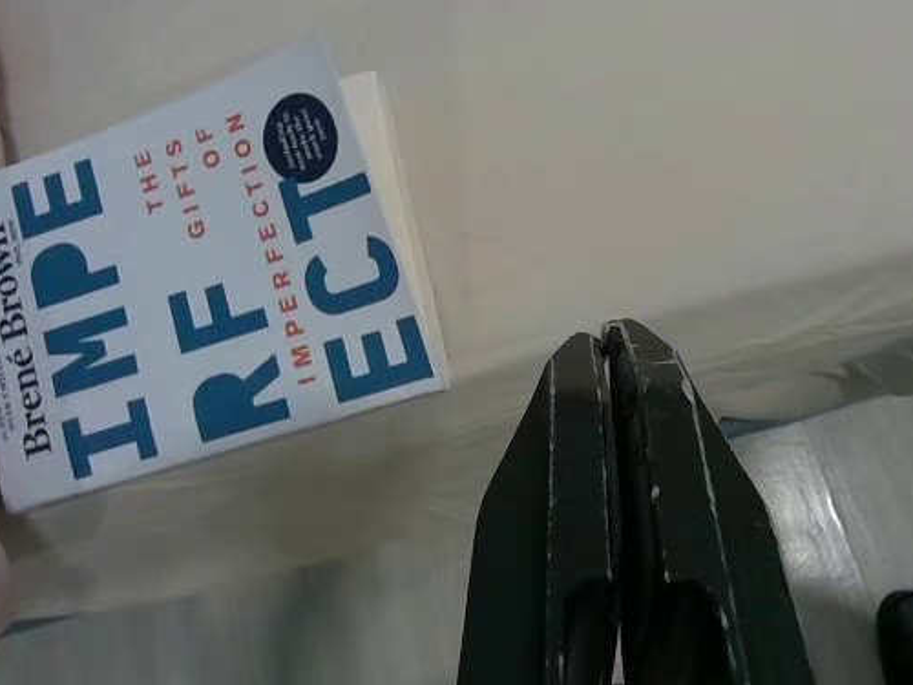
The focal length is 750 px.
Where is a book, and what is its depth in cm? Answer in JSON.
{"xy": [194, 284], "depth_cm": 31.0}
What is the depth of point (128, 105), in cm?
36.2
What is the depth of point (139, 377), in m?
0.310
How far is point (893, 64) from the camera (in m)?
0.358
